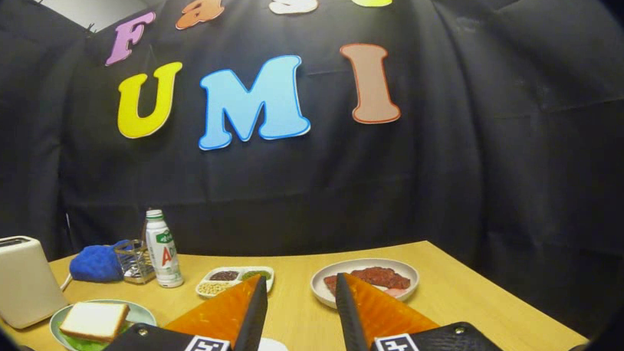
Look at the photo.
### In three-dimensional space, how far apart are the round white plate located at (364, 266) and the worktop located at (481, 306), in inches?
about 10.7 in

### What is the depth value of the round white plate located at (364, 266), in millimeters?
about 491 mm

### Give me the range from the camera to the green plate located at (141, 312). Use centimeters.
about 28.9 cm

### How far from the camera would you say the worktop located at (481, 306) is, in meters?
about 0.264 m

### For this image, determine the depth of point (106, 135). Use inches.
about 29.1 in

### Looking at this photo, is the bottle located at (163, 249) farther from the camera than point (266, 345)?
yes

